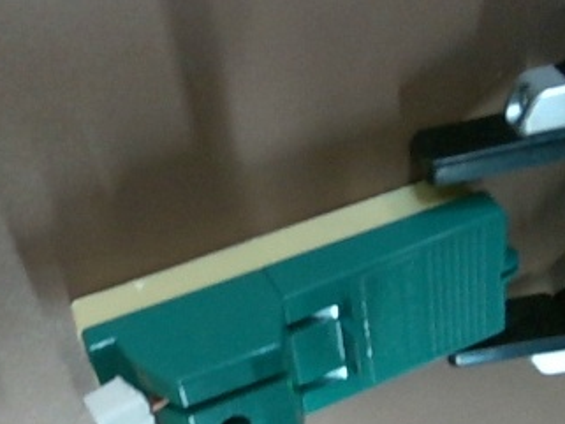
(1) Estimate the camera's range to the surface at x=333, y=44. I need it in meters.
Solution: The surface at x=333, y=44 sits 0.19 m from the camera.
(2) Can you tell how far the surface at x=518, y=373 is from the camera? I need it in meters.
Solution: The distance between the lens and the surface at x=518, y=373 is 0.27 m.
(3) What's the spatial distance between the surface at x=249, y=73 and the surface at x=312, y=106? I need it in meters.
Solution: The direct distance between the surface at x=249, y=73 and the surface at x=312, y=106 works out to 0.02 m.
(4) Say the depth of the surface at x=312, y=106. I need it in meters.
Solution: The distance between the lens and the surface at x=312, y=106 is 0.19 m.
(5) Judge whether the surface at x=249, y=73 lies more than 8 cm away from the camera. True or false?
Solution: True
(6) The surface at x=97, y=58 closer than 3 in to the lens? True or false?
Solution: False
